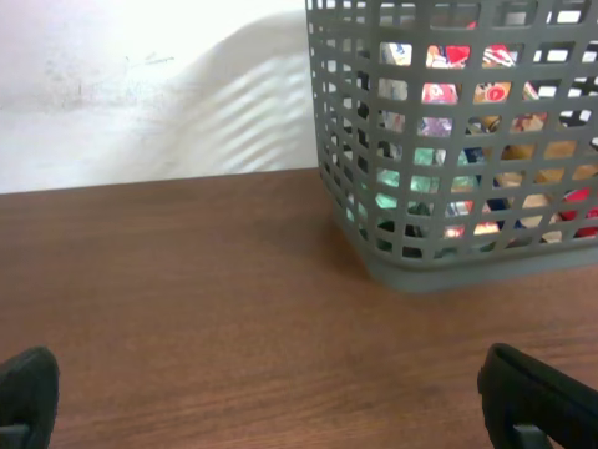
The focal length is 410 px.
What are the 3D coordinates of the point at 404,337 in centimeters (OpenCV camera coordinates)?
(8.7, 9.3, 33.8)

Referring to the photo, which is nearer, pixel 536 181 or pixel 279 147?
pixel 536 181

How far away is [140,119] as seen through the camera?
1.826 ft

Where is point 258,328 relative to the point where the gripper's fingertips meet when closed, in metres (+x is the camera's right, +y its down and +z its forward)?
(-0.030, 0.055, 0.249)

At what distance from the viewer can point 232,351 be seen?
1.059 ft

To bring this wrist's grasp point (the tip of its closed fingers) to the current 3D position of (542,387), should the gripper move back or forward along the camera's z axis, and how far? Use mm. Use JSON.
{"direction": "back", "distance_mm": 21}

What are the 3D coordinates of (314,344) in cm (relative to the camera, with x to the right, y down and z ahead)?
(1.2, 9.8, 32.9)

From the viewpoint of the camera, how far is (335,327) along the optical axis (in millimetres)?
346

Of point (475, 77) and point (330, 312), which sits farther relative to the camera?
point (330, 312)

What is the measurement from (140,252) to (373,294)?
0.254m

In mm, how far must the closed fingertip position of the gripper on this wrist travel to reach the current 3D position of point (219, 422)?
206

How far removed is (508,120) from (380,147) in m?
0.106

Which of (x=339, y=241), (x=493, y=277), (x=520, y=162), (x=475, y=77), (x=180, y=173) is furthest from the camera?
(x=180, y=173)

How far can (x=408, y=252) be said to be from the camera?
1.191ft

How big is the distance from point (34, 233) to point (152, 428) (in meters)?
0.329

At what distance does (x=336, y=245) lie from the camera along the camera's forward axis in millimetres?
456

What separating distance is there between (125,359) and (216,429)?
0.099 m

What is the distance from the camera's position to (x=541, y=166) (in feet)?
1.038

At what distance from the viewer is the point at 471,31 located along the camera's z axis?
0.243 m

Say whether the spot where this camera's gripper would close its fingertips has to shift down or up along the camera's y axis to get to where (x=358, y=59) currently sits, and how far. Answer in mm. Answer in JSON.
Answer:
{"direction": "up", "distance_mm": 157}

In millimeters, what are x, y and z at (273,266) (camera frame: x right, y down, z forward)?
(-27, 44, 422)

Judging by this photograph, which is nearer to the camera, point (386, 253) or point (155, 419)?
point (155, 419)

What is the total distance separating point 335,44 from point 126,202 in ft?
1.171

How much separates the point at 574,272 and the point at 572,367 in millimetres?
138

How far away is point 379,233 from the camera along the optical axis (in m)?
0.355

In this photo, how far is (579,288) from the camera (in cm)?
39.6

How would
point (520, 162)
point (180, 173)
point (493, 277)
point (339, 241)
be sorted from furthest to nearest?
point (180, 173) → point (339, 241) → point (493, 277) → point (520, 162)
